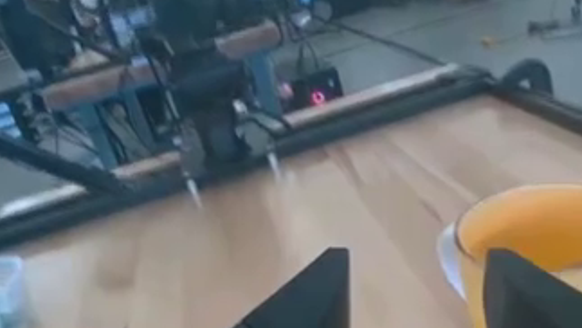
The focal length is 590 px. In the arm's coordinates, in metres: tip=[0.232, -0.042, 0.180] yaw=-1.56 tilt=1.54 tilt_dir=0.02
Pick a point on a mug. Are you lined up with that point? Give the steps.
Mug: at (563, 222)
Spot straight below the gripper: below the image
Offset right in the image ≈ 0.079 m
Offset up in the image ≈ 0.199 m
Image right, in the arm's axes = (cos(yaw), sin(yaw)) = (cos(-1.56), sin(-1.56)) = (0.011, -1.000)
Image up, in the arm's axes = (-sin(yaw), cos(yaw)) = (1.000, 0.011)
Move = offset right · image right + offset up · image up = 0.079 · (0.011, -1.000) + 0.199 · (1.000, 0.011) = (0.200, -0.077) m
Target = tip + move = (0.232, -0.042) + (0.200, -0.077) = (0.432, -0.119) m
Length of the move = √(0.200² + (-0.077)²) = 0.214 m
Lined up (within 0.02 m)? 0.214 ≥ 0.02, so no
